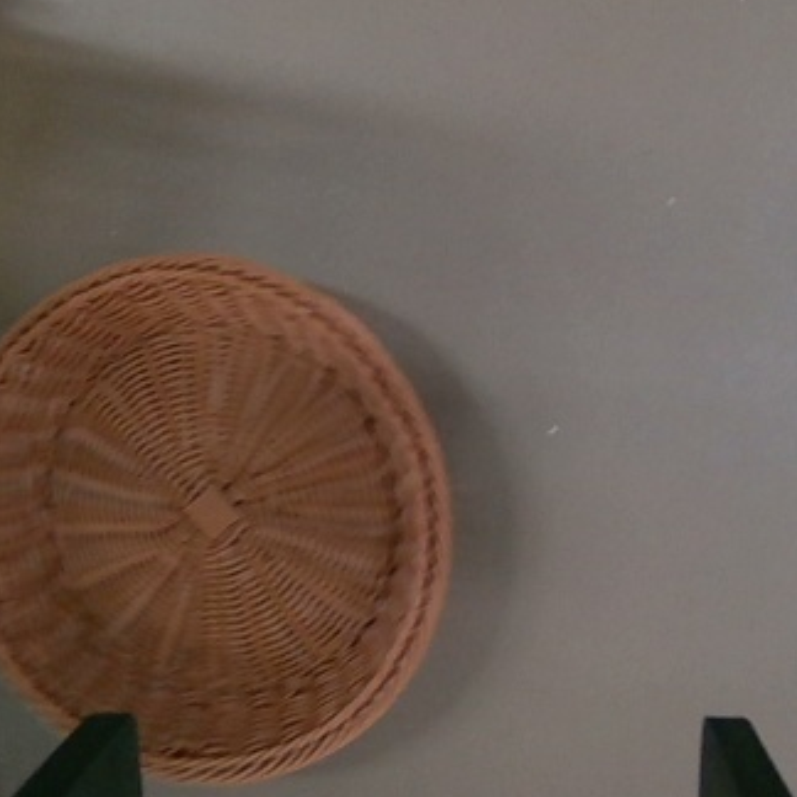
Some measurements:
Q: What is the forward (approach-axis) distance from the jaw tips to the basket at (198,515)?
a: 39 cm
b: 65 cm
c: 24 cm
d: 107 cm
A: a: 39 cm
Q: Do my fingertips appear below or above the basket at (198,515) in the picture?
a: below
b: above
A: a: below
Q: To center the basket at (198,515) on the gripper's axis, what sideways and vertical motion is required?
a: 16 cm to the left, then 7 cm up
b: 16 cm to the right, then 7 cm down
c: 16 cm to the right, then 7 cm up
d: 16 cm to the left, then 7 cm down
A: d: 16 cm to the left, then 7 cm down
